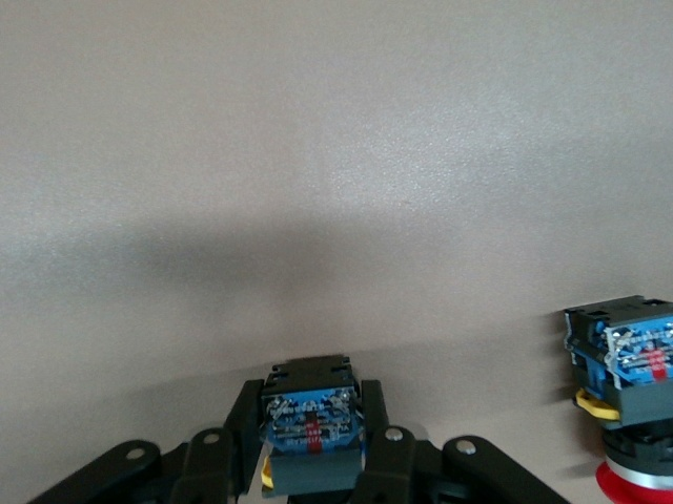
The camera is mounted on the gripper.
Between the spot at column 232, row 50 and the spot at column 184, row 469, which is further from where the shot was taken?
spot at column 232, row 50
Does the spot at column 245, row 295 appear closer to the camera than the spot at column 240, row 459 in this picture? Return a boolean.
false
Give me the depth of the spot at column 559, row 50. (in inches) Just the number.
6.1
